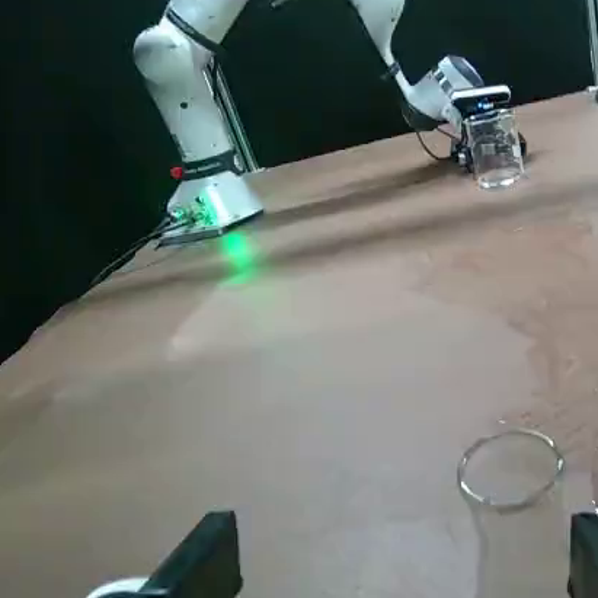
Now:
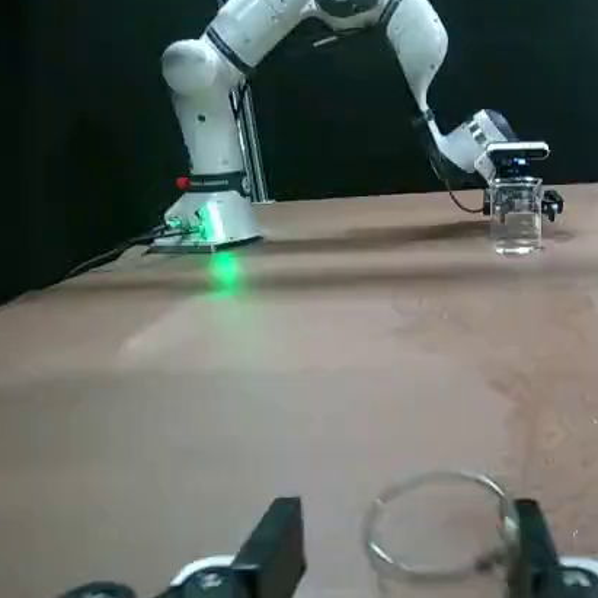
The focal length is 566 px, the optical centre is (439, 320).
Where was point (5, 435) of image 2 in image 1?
[93, 442]
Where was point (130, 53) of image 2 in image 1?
[93, 47]
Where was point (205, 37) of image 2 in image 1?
[166, 20]
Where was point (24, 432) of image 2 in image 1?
[108, 437]
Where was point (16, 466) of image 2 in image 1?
[113, 467]
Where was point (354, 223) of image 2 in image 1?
[348, 179]
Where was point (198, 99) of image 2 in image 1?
[176, 86]
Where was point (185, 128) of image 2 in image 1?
[169, 117]
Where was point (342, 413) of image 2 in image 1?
[380, 374]
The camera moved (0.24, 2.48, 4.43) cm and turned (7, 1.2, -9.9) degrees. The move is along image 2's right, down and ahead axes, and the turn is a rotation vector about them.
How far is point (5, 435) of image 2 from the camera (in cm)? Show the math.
Match in image 1: (93, 442)
Lens distortion: too large to triangulate
Depth by eye ≈ 47.7 cm
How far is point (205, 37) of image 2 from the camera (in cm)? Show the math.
Match in image 1: (166, 20)
Lens distortion: small
Corrected for the turn = (166, 20) rotated by (-7, -1.2, 9.9) degrees = (215, 61)
Disparity in y = 61 - 37 = 24 px
Pixels from centre = 61 - 320 = -259 px
Depth = (focal length × move down - pixels from centre × move ahead) / disparity = (566 × 2.48 - (-259) × 4.43) / 24 = (1403.68 - (-1147.37)) / 24 = 2551.05 / 24 = 106.3 cm
